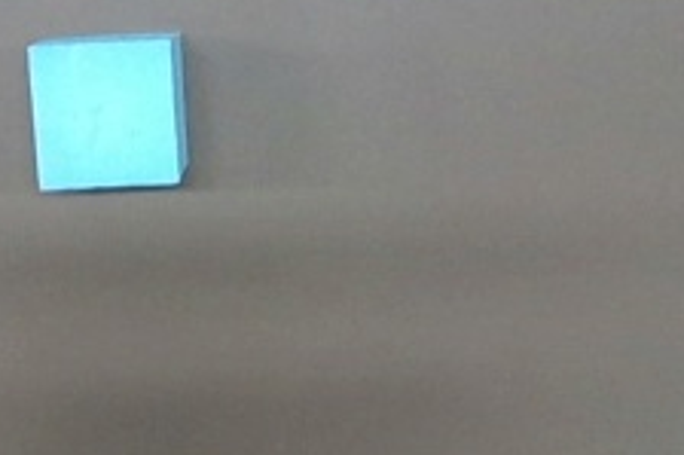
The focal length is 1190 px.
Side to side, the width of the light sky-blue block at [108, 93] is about 64 millimetres.
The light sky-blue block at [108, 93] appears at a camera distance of 494 millimetres.
